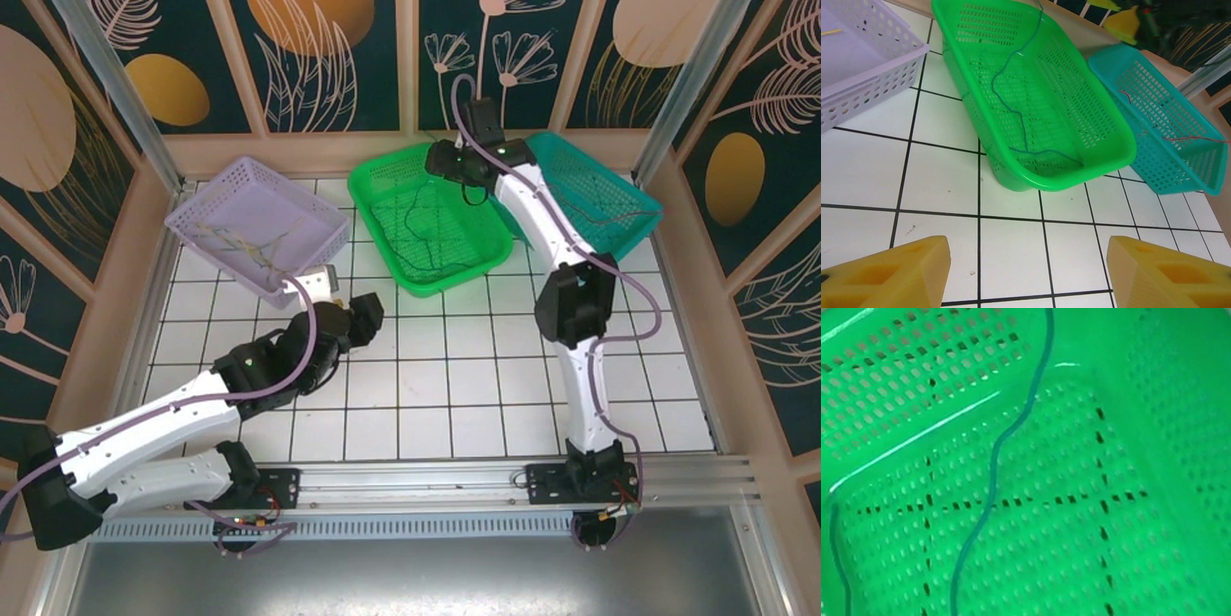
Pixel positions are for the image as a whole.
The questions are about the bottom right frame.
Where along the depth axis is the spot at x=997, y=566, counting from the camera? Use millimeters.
Roughly 306 mm.
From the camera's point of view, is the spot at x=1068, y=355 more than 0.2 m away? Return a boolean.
True
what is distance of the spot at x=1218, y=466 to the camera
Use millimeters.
Roughly 233 mm.
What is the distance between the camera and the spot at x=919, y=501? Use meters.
Roughly 0.328 m.
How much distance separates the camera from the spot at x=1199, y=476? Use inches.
Roughly 10.2 in.
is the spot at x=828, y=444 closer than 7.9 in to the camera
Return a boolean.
False
